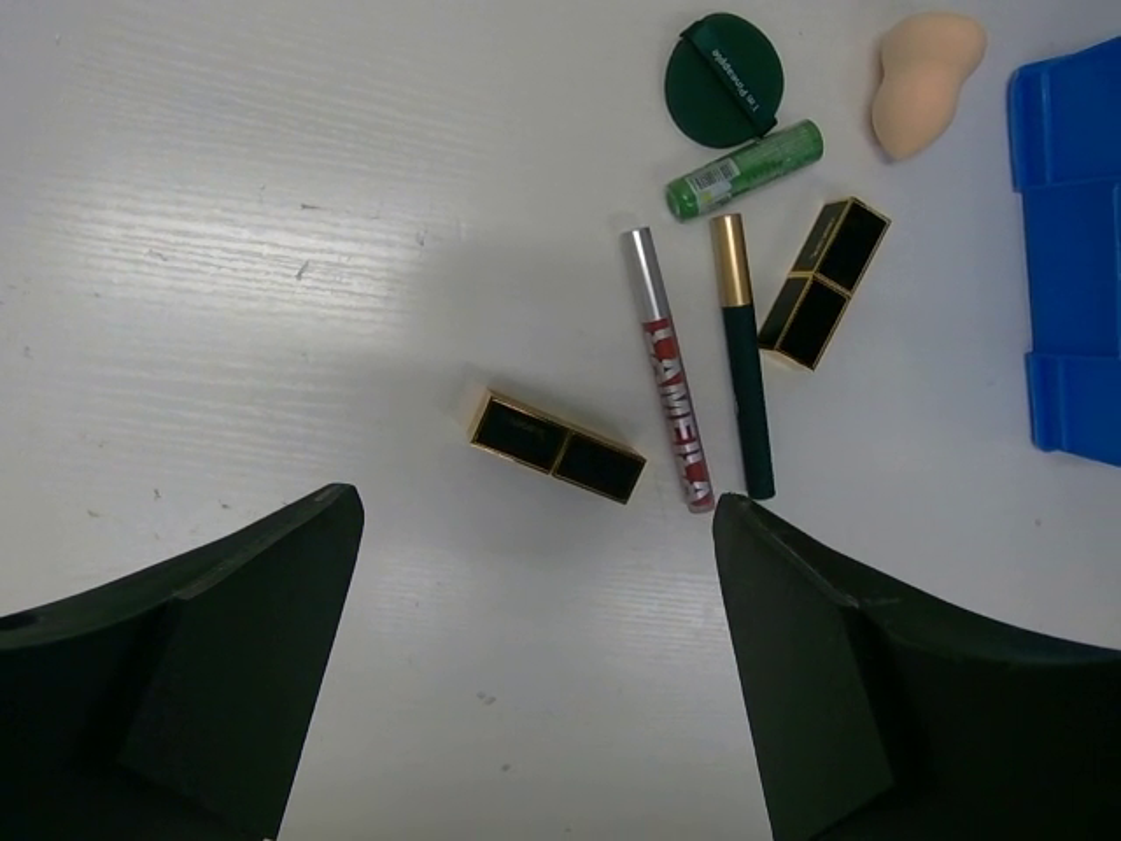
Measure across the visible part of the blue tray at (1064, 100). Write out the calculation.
True size ≈ 17.7 cm
Edges: (1064, 56), (1064, 449)
Apparent size = 449 - 56 = 393 px
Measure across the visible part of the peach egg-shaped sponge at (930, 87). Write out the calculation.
True size ≈ 3.4 cm
Edges: (883, 64), (957, 100)
Apparent size = √((957 - 883)² + (100 - 64)²) = 82 px
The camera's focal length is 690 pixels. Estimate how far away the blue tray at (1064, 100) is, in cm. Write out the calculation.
Distance from the camera = focal length · true size / apparent size = 690 · 17.7 / 393 = 31.1 cm
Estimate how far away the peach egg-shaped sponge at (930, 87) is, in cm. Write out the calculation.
Distance from the camera = focal length · true size / apparent size = 690 · 3.4 / 82 = 28.6 cm
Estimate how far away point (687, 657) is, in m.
0.344
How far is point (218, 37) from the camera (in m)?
0.257
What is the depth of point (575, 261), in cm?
29.7
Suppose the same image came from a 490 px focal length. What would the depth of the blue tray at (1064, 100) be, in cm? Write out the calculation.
Distance from the camera = focal length · true size / apparent size = 490 · 17.7 / 393 = 22.1 cm
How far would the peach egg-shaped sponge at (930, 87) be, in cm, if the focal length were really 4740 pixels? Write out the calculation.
Distance from the camera = focal length · true size / apparent size = 4740 · 3.4 / 82 = 196.5 cm
